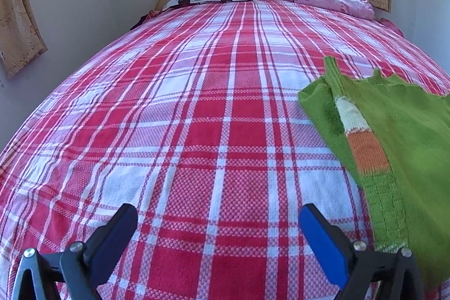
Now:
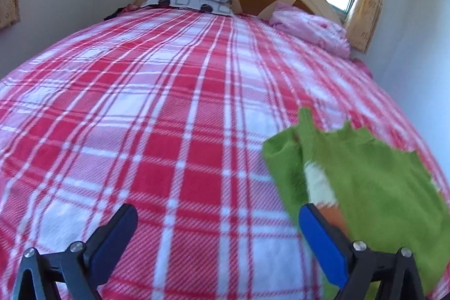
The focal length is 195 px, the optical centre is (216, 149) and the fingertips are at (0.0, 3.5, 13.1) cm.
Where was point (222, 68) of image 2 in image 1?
[252, 42]
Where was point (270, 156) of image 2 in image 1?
[304, 101]
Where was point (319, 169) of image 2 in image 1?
[348, 101]
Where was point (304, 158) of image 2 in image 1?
[334, 95]
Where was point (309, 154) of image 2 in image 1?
[338, 90]
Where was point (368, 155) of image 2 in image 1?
[401, 95]
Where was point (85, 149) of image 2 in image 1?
[141, 124]
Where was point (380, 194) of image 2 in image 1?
[417, 127]
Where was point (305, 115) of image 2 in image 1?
[329, 62]
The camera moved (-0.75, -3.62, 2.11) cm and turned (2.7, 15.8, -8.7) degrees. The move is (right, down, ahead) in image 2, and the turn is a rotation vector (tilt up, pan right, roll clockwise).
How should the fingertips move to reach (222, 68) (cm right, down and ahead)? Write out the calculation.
Same point in image 1: (252, 42)
Lens distortion: too large to triangulate
Depth ≈ 32.4 cm
Right of the camera ≈ 1.1 cm
Down from the camera ≈ -14.3 cm
Offset = (right, down, depth) − fingertips = (1.1, -14.3, 32.4) − (0.0, 3.5, 13.1) = (1.1, -17.8, 19.3) cm
Between the fingers? no
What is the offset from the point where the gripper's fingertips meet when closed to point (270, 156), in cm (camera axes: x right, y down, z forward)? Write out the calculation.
Same point in image 1: (304, 101)
Lens distortion: too large to triangulate
Depth ≈ 17.8 cm
Right of the camera ≈ 5.1 cm
Down from the camera ≈ 0.7 cm
Offset = (right, down, depth) − fingertips = (5.1, 0.7, 17.8) − (0.0, 3.5, 13.1) = (5.1, -2.8, 4.7) cm
Between the fingers? no
